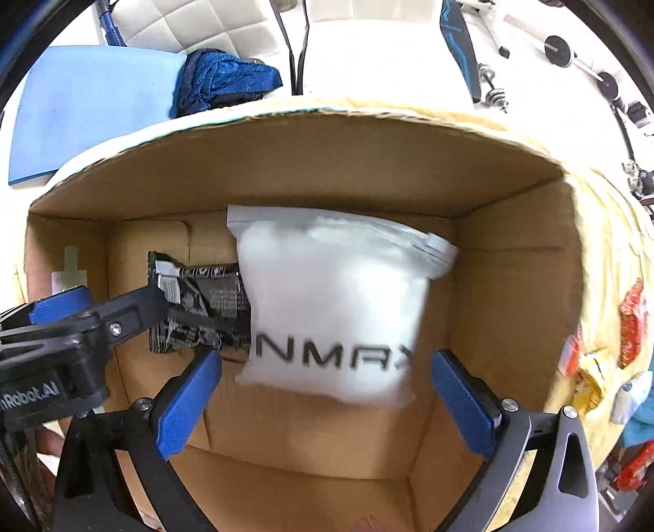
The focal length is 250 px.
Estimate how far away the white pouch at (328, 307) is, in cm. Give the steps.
Physical span ≈ 9.0 cm
Edges: (313, 394), (345, 213)
Span in the image = √((345 - 313)² + (394 - 213)²) = 184 px
Depth = focal length × physical span / span in the image = 250 × 9.0 / 184 = 12.2 cm
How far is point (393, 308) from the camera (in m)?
0.111
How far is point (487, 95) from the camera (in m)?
0.707
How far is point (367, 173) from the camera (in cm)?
9.7
